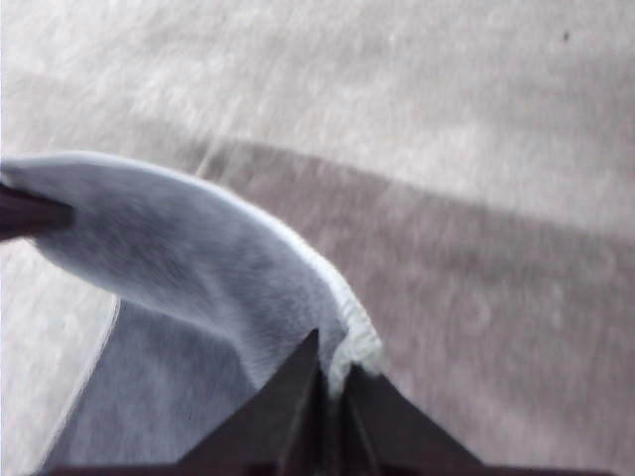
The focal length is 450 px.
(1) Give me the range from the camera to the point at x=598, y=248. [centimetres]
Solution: About 16.7 cm from the camera.
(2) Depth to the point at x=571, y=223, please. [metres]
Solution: Depth: 0.174 m.
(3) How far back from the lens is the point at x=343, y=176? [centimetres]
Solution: Its depth is about 23.2 cm.
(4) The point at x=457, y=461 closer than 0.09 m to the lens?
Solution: yes
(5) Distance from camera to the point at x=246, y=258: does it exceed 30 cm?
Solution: no
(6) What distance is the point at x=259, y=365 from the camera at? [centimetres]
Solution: The depth is 18.8 cm.
